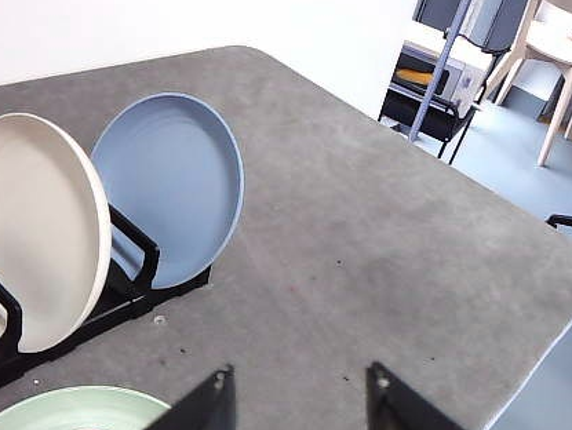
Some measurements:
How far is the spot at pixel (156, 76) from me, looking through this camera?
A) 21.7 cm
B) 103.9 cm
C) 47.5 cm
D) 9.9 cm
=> B
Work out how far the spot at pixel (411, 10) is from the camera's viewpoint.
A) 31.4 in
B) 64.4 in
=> B
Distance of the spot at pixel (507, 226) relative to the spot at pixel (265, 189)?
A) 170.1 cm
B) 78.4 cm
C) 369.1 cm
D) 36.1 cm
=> D
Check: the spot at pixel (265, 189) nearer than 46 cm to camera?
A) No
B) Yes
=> A
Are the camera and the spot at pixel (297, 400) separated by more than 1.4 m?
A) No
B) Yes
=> A
